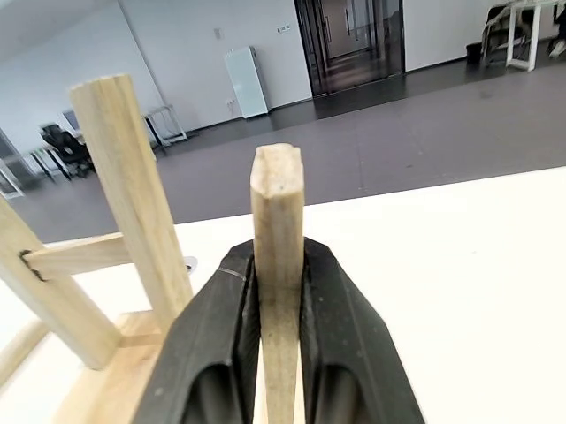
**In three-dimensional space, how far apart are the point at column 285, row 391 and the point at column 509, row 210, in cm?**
~33.2 centimeters

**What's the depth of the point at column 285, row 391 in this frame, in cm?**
~10.4 centimeters

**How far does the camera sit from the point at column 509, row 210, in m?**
~0.301 meters

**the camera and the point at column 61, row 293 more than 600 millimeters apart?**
no

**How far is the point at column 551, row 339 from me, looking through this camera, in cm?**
~18.7 centimeters

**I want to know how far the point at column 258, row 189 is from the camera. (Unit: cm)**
~6.5 centimeters

